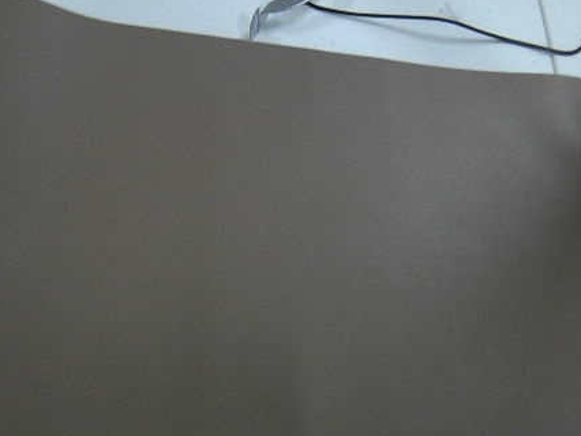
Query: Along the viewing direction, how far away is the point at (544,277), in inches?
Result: That's 11.0 in.
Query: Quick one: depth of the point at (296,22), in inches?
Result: 19.8 in or so.
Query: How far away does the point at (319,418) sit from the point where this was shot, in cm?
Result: It's 23.1 cm away.
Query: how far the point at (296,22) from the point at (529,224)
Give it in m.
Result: About 0.282 m, straight-line.
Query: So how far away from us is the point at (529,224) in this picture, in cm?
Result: I'd estimate 29.2 cm.
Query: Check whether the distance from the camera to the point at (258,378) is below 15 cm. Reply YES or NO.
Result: NO
